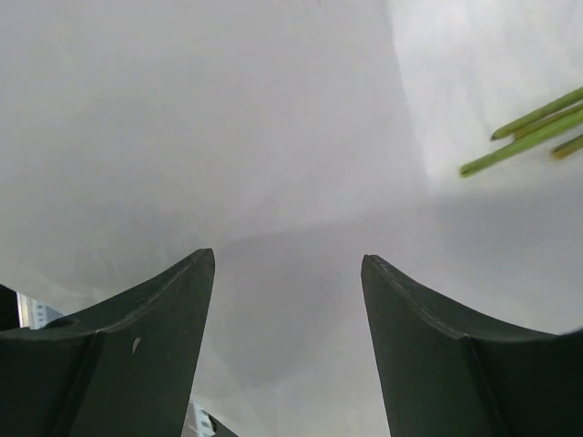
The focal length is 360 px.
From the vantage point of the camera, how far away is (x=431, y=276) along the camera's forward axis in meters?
0.201

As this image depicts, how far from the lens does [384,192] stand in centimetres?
21.5

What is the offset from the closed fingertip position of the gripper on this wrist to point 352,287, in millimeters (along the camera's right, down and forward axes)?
(41, 26, 80)

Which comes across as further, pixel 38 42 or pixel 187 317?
pixel 38 42

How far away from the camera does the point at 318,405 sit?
249mm

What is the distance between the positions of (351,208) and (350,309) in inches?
2.58

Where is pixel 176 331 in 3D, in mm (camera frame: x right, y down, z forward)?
(-34, 33, 103)

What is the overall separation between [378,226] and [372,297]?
9.6 cm

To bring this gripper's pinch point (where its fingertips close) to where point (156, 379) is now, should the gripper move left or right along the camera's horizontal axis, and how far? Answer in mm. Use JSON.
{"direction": "left", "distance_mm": 31}

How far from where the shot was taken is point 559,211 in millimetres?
165

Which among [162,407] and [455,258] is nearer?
[162,407]

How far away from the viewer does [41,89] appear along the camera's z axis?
0.557 feet

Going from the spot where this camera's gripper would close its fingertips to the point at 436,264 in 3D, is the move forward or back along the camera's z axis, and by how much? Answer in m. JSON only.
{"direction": "forward", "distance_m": 0.049}

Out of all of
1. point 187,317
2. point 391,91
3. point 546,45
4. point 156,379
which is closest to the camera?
point 156,379

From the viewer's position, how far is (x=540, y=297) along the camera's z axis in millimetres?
170

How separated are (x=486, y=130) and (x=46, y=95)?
8.60 inches

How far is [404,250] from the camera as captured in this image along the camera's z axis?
210mm

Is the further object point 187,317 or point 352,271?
point 352,271

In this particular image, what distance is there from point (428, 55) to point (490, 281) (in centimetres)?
12.7

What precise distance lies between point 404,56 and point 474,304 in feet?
0.471

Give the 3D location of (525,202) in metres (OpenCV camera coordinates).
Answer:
(0.113, -0.008, 0.172)

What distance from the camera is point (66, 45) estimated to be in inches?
6.88

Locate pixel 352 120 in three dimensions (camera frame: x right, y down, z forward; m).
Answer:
(0.037, -0.061, 0.223)

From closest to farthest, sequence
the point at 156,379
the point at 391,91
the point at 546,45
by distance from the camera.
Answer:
the point at 156,379 → the point at 546,45 → the point at 391,91

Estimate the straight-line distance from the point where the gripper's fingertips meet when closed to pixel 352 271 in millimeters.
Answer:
91

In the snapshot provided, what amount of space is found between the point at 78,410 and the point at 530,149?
19.8 cm

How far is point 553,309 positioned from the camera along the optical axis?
16.7 cm
